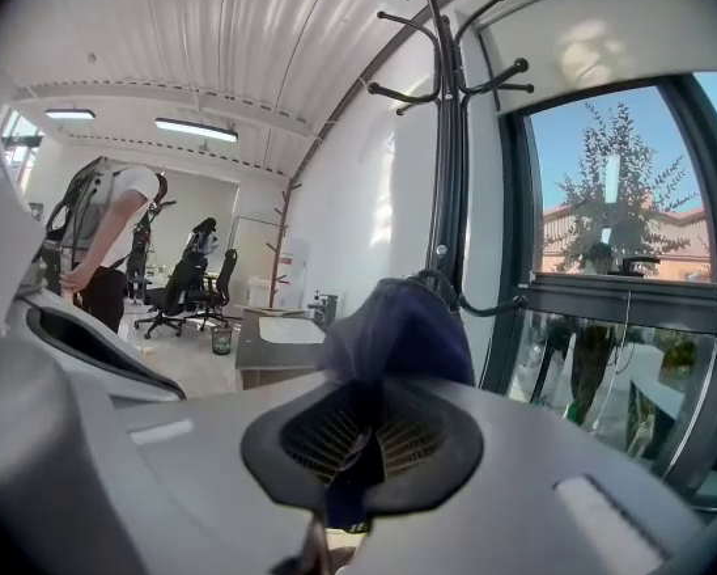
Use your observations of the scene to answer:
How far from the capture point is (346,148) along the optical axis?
1.30 meters

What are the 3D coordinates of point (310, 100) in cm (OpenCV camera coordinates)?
(-55.2, -201.4, 158.8)

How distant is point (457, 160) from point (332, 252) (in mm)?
1038

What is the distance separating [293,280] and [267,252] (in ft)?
5.70

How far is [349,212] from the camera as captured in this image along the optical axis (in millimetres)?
1068

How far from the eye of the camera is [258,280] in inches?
90.98

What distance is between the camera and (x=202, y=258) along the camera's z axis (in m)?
1.84

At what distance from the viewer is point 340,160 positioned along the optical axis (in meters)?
1.35

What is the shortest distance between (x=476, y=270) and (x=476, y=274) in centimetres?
1.1

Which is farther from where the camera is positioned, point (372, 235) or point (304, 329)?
point (304, 329)

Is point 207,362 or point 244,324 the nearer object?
point 244,324

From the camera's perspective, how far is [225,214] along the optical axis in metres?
2.91

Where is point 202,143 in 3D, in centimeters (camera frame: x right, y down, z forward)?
(-242.5, -211.7, 210.6)

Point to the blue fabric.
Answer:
(398,332)

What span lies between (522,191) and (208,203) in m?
4.01

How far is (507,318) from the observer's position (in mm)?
569

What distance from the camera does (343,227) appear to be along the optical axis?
1.12 meters

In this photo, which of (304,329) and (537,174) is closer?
(537,174)
